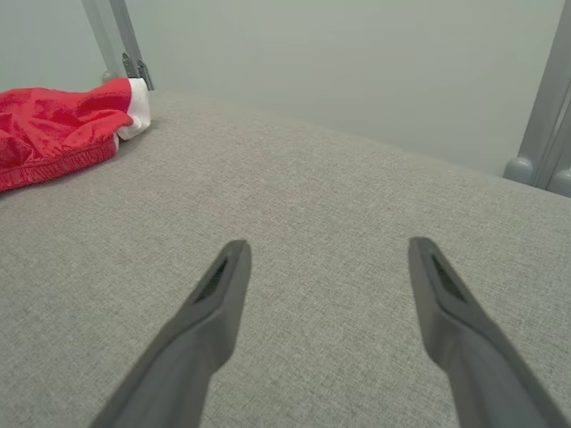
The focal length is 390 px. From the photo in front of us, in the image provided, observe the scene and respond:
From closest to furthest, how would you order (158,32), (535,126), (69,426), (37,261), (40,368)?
(69,426)
(40,368)
(37,261)
(535,126)
(158,32)

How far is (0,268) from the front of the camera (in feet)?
0.937

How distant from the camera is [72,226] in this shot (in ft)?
1.025

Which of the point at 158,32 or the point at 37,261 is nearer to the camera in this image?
the point at 37,261

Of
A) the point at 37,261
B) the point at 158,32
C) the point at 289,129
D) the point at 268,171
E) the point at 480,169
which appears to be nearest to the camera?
the point at 37,261

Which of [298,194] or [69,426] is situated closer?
[69,426]

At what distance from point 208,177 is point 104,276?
0.399 ft

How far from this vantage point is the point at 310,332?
0.703 ft

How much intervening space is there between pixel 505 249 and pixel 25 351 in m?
0.299

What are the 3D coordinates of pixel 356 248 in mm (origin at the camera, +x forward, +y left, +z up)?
(261, -48, -23)

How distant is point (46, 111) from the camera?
0.381 m

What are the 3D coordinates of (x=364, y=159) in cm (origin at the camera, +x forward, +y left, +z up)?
(36.9, -7.5, 5.2)

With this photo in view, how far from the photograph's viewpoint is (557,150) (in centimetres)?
53.6

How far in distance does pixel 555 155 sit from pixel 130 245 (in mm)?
573

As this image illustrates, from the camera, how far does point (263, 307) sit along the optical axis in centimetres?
23.1

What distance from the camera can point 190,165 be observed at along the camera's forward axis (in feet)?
1.209

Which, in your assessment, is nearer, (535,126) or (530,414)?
(530,414)

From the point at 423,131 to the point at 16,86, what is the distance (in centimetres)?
83.4

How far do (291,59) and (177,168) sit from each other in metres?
0.494

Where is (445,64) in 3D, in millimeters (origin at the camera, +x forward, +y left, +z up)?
(582, -242, 226)

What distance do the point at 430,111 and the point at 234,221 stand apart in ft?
1.544

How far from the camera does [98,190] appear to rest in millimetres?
350

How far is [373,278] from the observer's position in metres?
0.239
